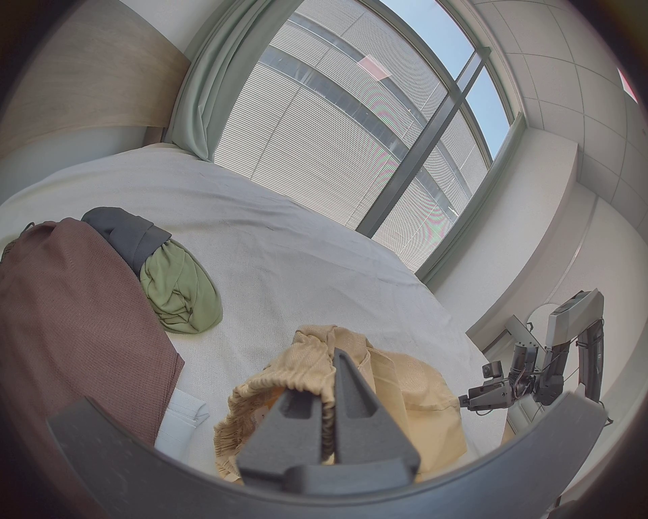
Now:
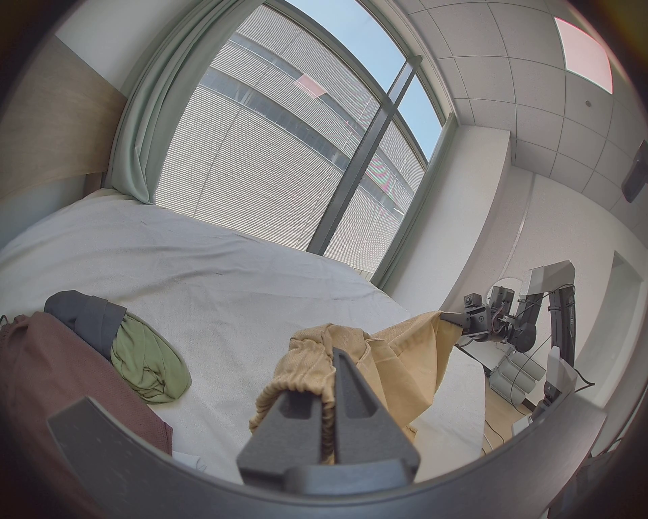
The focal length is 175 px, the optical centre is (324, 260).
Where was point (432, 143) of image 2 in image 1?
[499, 142]
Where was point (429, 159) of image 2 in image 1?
[494, 158]
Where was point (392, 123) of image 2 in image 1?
[459, 113]
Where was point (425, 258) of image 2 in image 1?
[475, 263]
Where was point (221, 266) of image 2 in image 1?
[273, 223]
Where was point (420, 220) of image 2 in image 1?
[476, 221]
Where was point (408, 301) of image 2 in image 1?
[451, 302]
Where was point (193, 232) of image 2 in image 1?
[249, 191]
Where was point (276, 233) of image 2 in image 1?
[328, 208]
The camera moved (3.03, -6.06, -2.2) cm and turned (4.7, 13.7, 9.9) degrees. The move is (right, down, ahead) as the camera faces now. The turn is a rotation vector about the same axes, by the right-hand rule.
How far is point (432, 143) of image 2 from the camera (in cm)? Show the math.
Match in image 1: (499, 142)
Lens distortion: too large to triangulate
Estimated depth ≈ 185.0 cm
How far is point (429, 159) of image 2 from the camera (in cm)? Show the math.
Match in image 1: (494, 158)
Lens distortion: too large to triangulate
Estimated depth ≈ 187.6 cm
